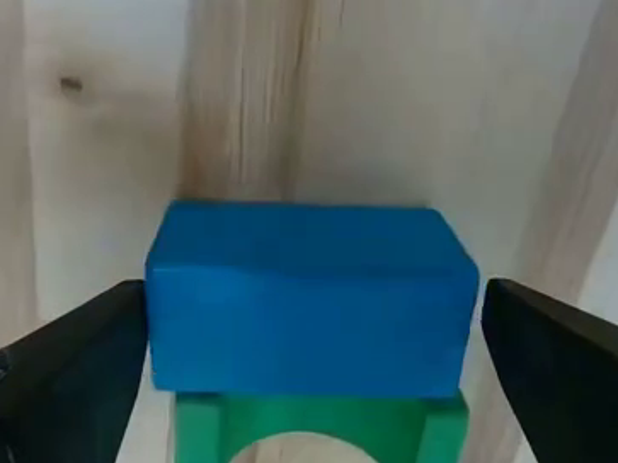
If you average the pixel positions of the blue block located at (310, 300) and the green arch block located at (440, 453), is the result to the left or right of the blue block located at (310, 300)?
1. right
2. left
1

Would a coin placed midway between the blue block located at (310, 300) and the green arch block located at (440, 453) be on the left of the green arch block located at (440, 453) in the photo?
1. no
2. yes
2

